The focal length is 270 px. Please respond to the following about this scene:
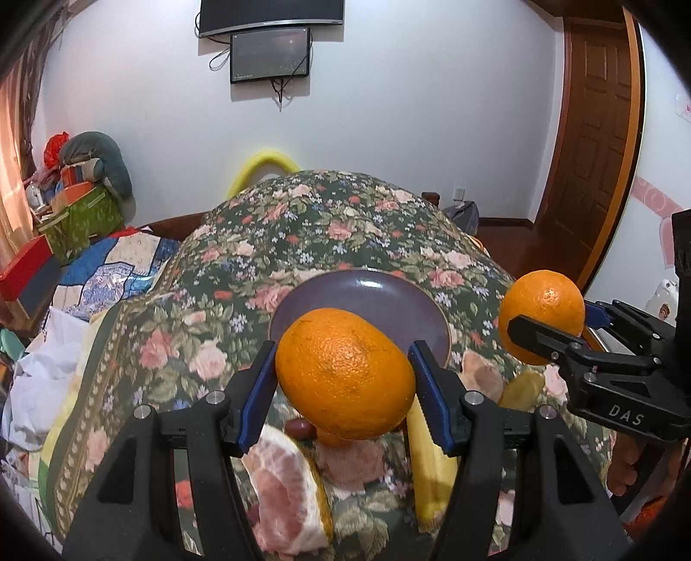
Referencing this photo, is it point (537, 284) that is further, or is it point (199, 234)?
point (199, 234)

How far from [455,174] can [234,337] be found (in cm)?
177.8

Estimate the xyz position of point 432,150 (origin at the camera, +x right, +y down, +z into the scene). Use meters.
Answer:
(0.542, -0.806, 1.481)

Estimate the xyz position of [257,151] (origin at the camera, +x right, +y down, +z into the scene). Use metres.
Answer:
(-0.487, -0.696, 1.280)

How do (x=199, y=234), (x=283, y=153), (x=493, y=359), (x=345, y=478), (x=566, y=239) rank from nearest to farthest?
(x=345, y=478) < (x=493, y=359) < (x=199, y=234) < (x=283, y=153) < (x=566, y=239)

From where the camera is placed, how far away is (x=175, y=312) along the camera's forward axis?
0.967 feet

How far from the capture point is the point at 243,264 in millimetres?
434

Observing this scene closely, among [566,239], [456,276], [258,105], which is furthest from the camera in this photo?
[566,239]

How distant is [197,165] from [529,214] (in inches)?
102.48

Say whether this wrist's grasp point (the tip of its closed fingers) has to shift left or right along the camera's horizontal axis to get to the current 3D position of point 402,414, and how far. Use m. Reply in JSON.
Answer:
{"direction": "right", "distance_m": 0.022}

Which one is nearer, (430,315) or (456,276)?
(430,315)

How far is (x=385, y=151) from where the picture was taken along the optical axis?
4.702 ft

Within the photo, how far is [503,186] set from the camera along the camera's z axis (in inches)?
68.36

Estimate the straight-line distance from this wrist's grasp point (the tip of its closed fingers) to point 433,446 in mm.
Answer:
102

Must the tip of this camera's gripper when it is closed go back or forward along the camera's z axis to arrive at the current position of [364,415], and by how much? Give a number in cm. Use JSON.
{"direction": "back", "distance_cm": 4.7}

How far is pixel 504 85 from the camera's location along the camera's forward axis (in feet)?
3.98

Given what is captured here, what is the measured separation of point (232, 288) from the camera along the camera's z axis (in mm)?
374

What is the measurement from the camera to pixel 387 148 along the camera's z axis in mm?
1425

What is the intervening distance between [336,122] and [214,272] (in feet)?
4.04

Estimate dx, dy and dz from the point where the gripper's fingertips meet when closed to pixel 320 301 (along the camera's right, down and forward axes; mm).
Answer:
(-31, -6, 191)

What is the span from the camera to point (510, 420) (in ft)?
0.21

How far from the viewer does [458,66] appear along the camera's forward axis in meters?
1.13

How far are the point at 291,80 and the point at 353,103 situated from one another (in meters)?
0.36

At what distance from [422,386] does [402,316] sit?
0.720 ft

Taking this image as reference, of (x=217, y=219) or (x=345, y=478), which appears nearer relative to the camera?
(x=345, y=478)

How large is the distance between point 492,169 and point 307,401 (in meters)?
2.08

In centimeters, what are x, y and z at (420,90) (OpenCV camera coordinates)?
(43.4, -109.4, 122.0)
